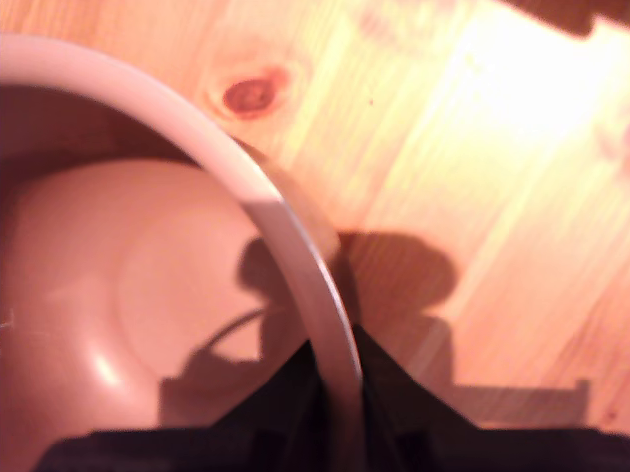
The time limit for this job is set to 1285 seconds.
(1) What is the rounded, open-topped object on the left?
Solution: Bowl
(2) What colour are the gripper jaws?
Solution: Black or very dark
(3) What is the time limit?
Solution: 1285 seconds
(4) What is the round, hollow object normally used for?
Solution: It is normally used for holding food or other items.
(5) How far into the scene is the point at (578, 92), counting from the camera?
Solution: approximately 0.171 m
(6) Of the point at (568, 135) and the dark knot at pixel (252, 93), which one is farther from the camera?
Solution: the dark knot at pixel (252, 93)
